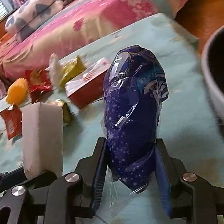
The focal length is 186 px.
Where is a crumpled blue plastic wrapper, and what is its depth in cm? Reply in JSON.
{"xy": [135, 115], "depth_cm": 11.0}
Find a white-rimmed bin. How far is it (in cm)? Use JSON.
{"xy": [223, 106], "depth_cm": 13.1}
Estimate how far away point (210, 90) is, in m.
0.150
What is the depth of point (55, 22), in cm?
113.6
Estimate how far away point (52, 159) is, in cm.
15.2
